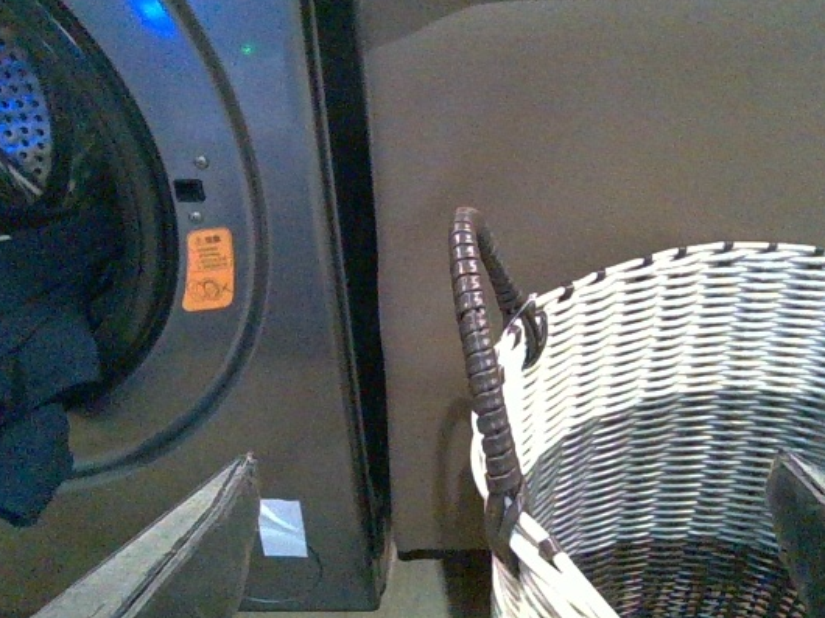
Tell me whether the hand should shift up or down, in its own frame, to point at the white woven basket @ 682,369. down
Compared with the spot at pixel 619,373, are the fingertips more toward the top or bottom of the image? bottom
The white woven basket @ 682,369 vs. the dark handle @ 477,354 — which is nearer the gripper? dark handle
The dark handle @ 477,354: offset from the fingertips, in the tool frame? 0.1 cm to the right, 4.2 cm down, 10.2 cm forward
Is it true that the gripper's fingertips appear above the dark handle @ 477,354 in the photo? no
